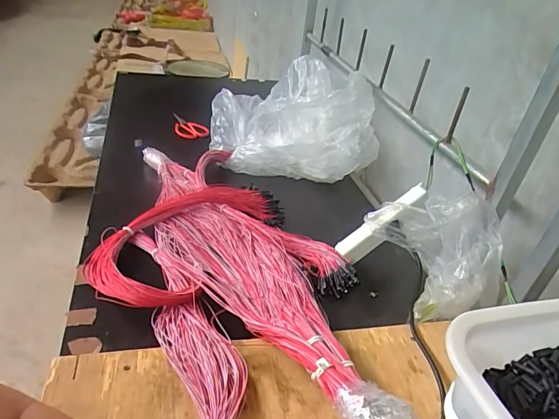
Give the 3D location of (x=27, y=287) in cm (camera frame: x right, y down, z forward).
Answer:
(-96.5, 30.0, 156.0)

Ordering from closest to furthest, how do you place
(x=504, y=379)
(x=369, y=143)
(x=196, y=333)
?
(x=504, y=379) < (x=196, y=333) < (x=369, y=143)

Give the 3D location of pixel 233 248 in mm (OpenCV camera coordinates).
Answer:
(-83, 71, 739)

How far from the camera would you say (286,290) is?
638 millimetres

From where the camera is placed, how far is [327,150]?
920 mm

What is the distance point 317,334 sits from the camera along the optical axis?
50.6cm

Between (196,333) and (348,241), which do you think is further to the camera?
(348,241)

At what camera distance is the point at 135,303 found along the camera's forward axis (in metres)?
0.588

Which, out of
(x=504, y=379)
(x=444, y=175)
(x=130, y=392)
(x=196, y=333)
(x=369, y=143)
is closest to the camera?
(x=504, y=379)

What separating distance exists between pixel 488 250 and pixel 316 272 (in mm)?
266

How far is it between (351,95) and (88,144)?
162.6 cm

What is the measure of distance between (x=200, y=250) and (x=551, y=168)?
0.555 meters

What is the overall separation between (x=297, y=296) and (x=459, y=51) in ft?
1.895

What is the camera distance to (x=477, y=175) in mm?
635

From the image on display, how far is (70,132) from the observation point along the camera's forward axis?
7.258 feet

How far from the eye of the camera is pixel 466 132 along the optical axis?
2.486 feet

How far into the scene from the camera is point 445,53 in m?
0.850

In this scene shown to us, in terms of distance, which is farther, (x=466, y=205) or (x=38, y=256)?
(x=38, y=256)

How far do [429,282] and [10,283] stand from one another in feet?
5.240

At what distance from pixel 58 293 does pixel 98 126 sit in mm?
943

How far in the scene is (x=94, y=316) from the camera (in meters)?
0.587

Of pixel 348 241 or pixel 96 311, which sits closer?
pixel 96 311

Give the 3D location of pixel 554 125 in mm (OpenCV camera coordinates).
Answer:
(386, -117, 589)
